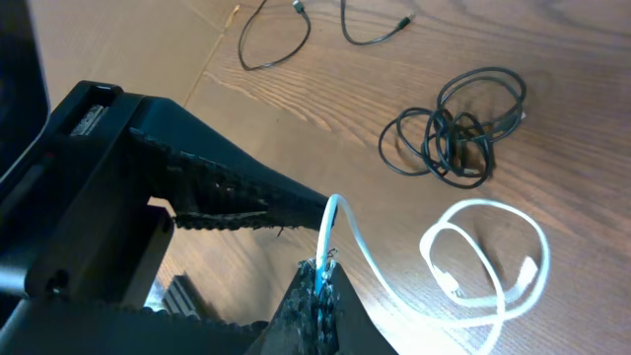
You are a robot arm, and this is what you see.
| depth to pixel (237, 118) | 27.5 inches |
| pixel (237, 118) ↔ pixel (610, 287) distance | 25.1 inches |
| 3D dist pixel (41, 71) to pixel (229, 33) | 33.5 inches |
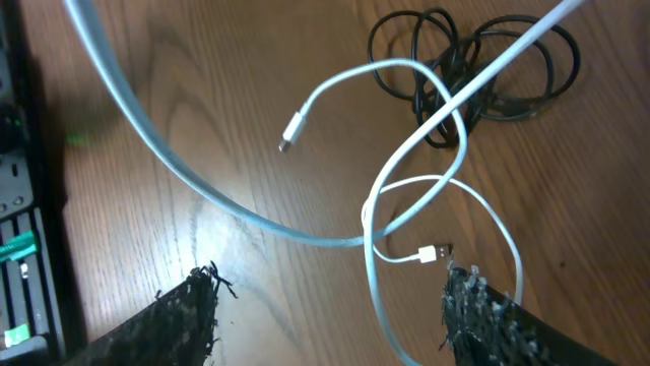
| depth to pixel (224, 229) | 13.0 inches |
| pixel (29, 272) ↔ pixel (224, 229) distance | 7.9 inches |
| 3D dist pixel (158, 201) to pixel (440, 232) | 11.2 inches |
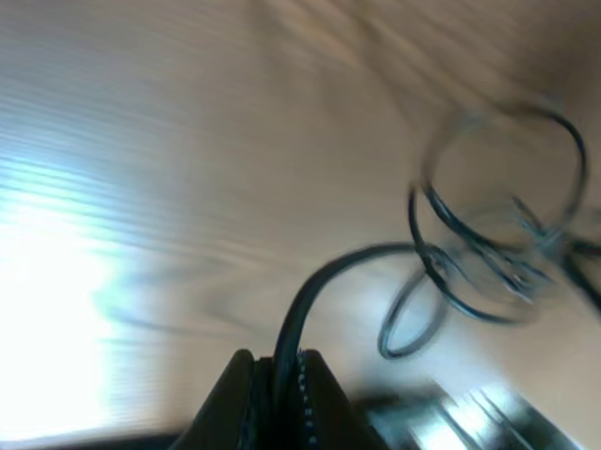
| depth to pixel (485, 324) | 23.7 inches |
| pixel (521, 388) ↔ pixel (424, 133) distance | 25.3 inches |
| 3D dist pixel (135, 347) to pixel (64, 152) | 6.8 inches |
